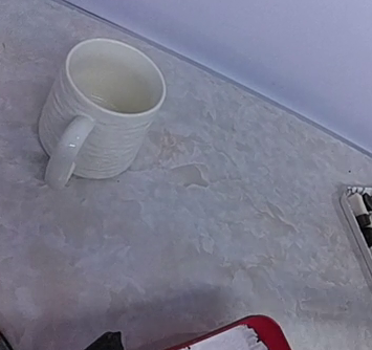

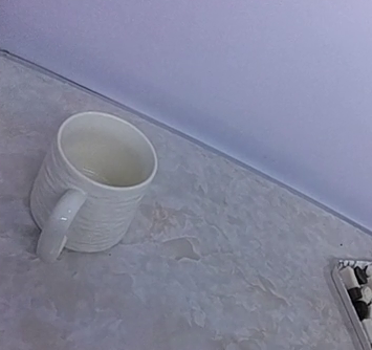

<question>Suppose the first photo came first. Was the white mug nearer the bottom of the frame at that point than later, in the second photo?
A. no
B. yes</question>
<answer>A</answer>
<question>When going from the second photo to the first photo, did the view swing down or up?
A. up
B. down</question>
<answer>B</answer>
